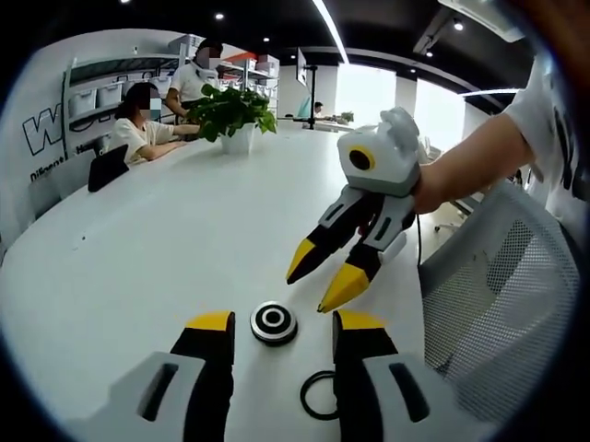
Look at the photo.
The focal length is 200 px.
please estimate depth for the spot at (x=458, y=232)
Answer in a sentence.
The depth is 20.0 cm.

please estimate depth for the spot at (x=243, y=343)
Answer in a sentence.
The depth is 15.2 cm.

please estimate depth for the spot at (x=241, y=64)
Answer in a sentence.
The depth is 265.5 cm.

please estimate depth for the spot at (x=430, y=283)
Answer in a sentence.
The depth is 22.2 cm.

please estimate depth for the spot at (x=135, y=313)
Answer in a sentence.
The depth is 15.1 cm.

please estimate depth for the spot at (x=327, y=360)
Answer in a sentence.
The depth is 14.2 cm.

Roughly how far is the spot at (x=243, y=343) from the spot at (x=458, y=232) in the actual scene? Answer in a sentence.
It comes to 29.9 cm.

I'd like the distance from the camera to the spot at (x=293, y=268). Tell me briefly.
Around 19.3 cm.

